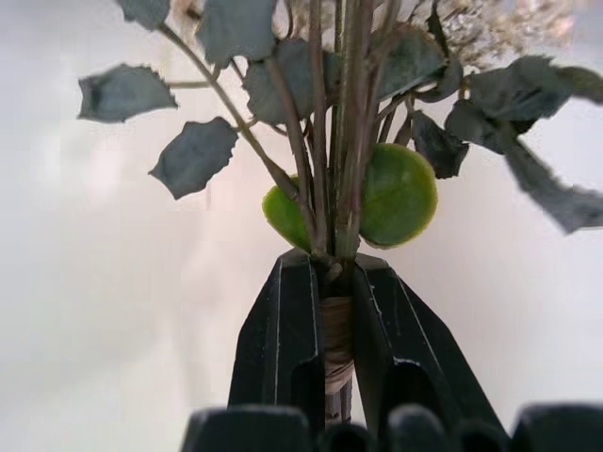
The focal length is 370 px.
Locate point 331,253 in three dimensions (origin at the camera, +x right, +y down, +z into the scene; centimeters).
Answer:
(0.8, 0.7, 8.9)

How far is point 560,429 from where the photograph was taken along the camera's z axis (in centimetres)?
4.5

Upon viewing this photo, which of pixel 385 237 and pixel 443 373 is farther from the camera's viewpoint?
pixel 385 237

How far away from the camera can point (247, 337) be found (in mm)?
67

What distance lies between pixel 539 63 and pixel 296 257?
73mm

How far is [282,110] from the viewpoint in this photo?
8.5 cm

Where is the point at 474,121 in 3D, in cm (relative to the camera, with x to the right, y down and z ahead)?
(4.7, -2.8, 9.7)

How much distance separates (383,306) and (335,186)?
2.9 cm

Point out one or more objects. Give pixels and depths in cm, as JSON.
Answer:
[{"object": "stems", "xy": [334, 227], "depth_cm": 8.8}]

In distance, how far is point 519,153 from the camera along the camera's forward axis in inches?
3.60

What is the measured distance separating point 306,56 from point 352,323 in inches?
2.37

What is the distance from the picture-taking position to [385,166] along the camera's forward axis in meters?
0.087

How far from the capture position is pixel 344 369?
8.5 cm

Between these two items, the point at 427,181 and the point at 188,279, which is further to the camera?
the point at 188,279

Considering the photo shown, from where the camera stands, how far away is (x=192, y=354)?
0.619 ft

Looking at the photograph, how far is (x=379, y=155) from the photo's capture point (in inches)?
3.43

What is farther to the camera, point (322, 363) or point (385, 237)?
point (385, 237)
